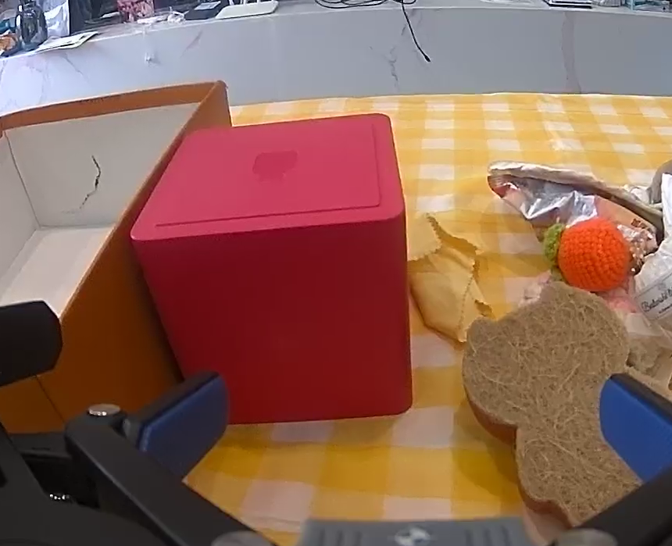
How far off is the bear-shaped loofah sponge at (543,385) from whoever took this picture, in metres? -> 0.239
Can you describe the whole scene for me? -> A table covered with a yellow and white checked cloth holds a red box beside an open orange box with a white inside. To the right are a small piece of yellow fabric with zigzag edges, a tan fibrous scrub sponge, an orange crocheted piece and some shiny wrapping. Two gripper fingers with blue pads reach in from the bottom.
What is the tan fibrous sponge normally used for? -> It is normally used for scrubbing things clean.
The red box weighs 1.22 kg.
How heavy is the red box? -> The red box weighs 1.22 kg.
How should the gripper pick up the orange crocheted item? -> Grip it gently around its round body so the yarn isn't snagged or crushed.
